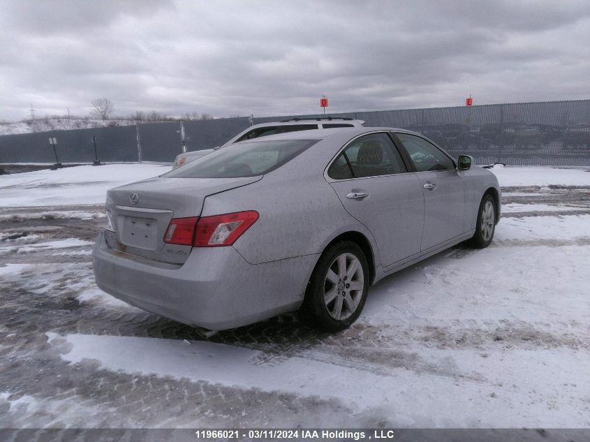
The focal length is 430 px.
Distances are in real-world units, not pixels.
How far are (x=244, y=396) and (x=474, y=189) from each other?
3700 millimetres

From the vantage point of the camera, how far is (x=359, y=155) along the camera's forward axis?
11.8 feet

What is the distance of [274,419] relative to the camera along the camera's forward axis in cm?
227

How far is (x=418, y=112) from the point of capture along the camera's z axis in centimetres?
1873

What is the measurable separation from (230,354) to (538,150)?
59.4 feet

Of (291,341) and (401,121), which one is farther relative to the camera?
(401,121)

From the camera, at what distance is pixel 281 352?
9.78ft

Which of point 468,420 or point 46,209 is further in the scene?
point 46,209

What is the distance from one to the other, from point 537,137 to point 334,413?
1827 cm

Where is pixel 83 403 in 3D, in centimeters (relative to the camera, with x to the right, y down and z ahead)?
(-120, 104, 243)

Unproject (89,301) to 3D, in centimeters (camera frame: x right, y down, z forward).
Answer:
(-191, 75, 397)

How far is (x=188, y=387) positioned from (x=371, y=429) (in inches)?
43.6

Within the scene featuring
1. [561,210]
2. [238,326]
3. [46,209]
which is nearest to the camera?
[238,326]

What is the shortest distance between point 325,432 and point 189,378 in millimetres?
971

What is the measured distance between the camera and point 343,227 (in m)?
3.11

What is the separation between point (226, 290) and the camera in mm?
2516

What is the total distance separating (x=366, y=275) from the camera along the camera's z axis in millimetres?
3396

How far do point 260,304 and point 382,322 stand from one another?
1.18m

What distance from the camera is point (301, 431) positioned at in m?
2.17

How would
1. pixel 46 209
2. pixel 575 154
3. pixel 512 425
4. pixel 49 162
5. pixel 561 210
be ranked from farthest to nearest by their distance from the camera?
pixel 49 162 > pixel 575 154 > pixel 46 209 > pixel 561 210 > pixel 512 425

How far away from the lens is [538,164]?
57.9 feet

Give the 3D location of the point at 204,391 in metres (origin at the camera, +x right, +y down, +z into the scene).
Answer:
(-0.54, 1.01, 2.54)

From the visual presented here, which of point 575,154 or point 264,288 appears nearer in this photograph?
point 264,288
